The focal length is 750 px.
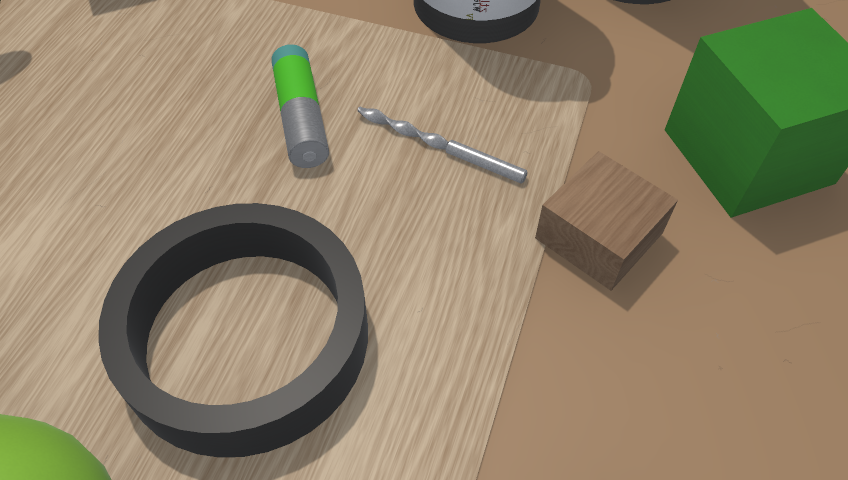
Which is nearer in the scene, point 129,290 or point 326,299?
point 129,290

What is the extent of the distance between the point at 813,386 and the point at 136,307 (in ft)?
0.842

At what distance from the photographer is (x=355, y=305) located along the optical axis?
0.273 m

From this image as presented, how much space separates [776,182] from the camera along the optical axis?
0.317 metres

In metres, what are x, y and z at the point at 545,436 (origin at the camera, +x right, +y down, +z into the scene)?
(0.044, 0.071, 0.271)

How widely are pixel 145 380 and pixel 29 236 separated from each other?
0.357 feet

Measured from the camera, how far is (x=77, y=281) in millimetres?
306

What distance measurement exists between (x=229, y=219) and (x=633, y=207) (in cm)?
16.1

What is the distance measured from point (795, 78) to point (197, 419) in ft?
0.855

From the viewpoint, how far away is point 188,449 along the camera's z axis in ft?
0.864

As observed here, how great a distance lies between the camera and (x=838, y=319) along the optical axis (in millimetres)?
299

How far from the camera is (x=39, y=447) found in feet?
0.676

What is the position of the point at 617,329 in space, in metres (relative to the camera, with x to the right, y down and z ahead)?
(0.077, 0.035, 0.296)

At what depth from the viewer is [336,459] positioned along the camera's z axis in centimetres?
26.4

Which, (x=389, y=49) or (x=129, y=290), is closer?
(x=129, y=290)

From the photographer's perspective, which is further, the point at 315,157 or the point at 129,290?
the point at 315,157

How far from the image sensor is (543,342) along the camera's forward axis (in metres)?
0.293
